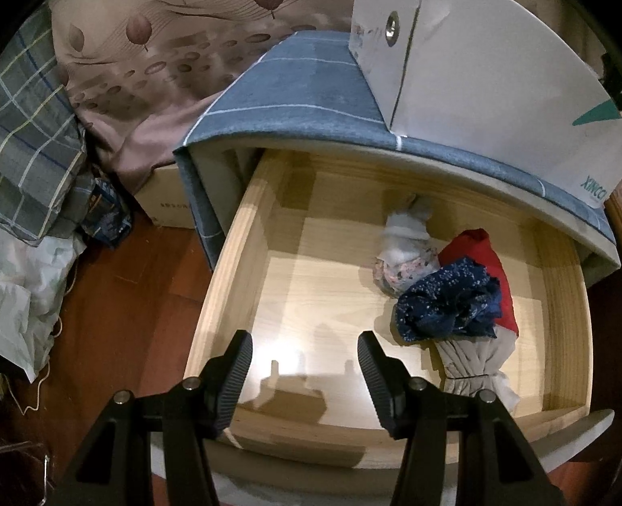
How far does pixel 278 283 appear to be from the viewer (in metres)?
0.243

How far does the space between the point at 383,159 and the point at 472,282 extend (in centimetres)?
13.2

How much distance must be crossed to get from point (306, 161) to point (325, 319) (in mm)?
197

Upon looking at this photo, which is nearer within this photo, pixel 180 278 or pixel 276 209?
pixel 276 209

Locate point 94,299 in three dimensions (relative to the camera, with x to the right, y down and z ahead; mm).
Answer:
(-694, 135, 561)

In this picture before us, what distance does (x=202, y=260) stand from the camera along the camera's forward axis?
632mm

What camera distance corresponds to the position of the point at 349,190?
0.994 ft

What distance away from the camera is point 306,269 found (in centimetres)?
25.1

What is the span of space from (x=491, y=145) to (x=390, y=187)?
0.182 meters

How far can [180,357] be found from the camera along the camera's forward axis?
506 millimetres

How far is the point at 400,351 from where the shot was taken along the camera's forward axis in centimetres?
21.5

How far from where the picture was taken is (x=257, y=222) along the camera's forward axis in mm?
202

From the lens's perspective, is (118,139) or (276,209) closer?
(276,209)

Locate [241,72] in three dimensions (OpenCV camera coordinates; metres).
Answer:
(-0.147, -0.394, 0.419)

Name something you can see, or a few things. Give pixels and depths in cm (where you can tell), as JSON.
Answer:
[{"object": "pale floral roll", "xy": [405, 261], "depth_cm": 21.6}, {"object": "white box", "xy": [489, 79]}, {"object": "wooden drawer", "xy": [236, 241], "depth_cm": 17.6}, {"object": "beige tied roll", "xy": [473, 366], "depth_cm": 16.5}]

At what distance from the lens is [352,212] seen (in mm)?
287

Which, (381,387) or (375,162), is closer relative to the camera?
(381,387)

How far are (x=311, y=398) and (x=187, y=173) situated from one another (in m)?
0.213
